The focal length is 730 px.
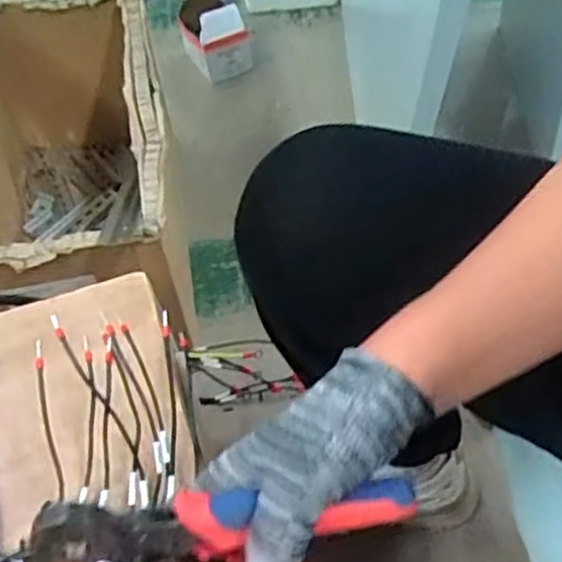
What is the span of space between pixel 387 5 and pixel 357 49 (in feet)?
0.322

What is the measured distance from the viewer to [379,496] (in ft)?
1.092

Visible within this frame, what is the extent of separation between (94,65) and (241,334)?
45.6 cm

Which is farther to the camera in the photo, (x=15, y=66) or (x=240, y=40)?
(x=240, y=40)

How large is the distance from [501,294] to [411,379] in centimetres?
6.0

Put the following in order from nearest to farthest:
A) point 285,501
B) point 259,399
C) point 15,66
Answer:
point 285,501 < point 259,399 < point 15,66

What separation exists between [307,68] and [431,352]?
3.618ft

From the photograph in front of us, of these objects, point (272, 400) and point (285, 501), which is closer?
point (285, 501)

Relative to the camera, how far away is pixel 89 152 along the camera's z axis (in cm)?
112.6

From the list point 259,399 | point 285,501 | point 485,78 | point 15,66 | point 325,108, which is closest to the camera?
point 285,501

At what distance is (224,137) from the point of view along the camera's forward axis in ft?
4.173

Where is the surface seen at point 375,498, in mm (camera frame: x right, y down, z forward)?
(44, 102, 332)

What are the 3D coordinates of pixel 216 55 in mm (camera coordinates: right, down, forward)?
(-101, -359, 1218)

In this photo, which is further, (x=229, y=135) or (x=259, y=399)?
(x=229, y=135)

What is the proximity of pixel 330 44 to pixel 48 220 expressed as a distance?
624 mm

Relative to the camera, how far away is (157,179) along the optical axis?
769 mm

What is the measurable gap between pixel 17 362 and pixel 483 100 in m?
0.887

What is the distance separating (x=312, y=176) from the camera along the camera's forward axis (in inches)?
18.28

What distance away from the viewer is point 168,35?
141.1cm

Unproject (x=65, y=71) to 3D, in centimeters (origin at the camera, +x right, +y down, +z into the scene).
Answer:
(-30.6, -29.6, 109.4)

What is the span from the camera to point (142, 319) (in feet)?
1.944

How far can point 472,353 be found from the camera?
34.5 cm

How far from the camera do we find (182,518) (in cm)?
32.9
